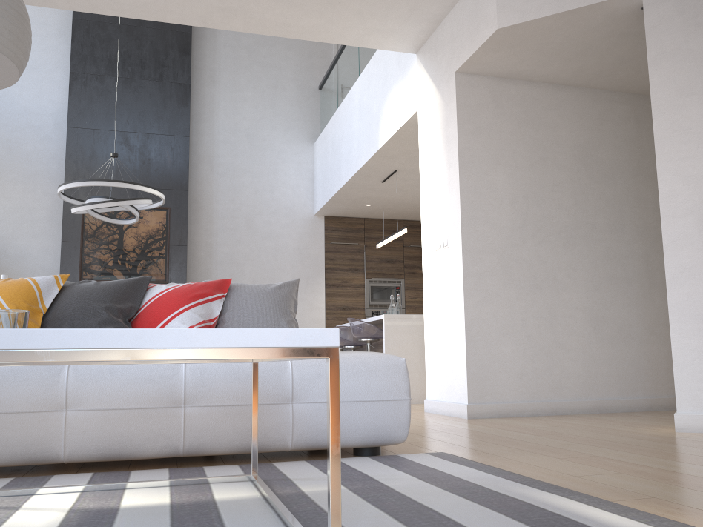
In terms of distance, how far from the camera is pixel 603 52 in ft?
15.0

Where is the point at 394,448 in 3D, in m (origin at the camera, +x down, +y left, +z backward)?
(0.84, -0.19, -2.96)

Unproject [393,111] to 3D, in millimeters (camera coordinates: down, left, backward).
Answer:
(-1423, -393, -6166)

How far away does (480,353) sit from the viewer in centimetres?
456

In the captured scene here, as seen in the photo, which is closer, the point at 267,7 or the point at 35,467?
the point at 35,467

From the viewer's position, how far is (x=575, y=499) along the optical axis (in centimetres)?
173

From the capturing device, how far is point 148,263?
27.4 feet

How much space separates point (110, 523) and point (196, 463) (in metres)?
1.06

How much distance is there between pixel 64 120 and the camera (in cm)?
868

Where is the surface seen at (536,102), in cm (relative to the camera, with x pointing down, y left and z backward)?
(-122, -141, -500)

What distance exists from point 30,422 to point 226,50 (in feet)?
26.2

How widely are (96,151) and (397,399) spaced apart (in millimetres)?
6954

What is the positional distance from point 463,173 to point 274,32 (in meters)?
1.92

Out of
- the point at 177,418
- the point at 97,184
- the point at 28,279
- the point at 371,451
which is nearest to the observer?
the point at 177,418

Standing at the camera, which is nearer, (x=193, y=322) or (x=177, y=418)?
(x=177, y=418)

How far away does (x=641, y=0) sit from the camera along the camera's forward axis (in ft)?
12.8

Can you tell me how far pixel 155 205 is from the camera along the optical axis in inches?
273

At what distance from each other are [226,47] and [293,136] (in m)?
1.57

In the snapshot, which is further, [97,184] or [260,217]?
[260,217]

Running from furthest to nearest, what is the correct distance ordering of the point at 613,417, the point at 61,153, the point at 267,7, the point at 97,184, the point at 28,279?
the point at 61,153
the point at 97,184
the point at 267,7
the point at 613,417
the point at 28,279

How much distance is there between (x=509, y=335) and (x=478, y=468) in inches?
96.9

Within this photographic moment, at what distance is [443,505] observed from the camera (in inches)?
67.3

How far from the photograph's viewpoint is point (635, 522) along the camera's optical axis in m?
1.49
